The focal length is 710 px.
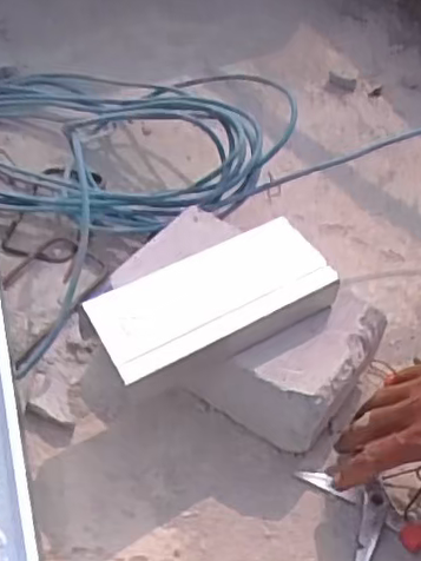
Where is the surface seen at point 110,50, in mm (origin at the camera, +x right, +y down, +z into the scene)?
(-124, -285, 892)

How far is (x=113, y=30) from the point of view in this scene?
2.973ft

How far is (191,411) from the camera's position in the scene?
0.57m

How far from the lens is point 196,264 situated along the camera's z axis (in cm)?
52.9

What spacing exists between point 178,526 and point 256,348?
14.1 centimetres

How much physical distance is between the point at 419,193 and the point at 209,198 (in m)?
0.25

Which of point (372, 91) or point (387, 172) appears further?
point (372, 91)

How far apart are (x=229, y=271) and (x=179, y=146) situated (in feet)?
0.98

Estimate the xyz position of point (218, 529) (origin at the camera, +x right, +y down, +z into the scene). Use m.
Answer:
(0.006, 0.182, 0.514)

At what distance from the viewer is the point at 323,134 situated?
81.9 cm

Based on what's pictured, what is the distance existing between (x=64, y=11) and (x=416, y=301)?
589 millimetres

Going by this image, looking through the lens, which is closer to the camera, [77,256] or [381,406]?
[381,406]

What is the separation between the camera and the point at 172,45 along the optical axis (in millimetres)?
907

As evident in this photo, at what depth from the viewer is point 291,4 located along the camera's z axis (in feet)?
3.21

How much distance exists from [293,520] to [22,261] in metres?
0.34

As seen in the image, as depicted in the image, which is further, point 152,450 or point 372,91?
point 372,91

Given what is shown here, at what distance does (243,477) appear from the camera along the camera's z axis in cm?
54.1

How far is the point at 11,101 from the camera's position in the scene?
0.80 m

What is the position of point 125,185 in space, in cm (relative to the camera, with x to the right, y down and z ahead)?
(-8.9, -9.9, 75.1)

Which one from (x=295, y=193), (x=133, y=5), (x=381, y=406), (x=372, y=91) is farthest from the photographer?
(x=133, y=5)

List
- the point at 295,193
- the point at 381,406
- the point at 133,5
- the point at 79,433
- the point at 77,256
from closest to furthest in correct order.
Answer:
the point at 381,406 → the point at 79,433 → the point at 77,256 → the point at 295,193 → the point at 133,5

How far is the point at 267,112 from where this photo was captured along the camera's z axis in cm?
81.4

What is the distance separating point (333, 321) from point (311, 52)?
488mm
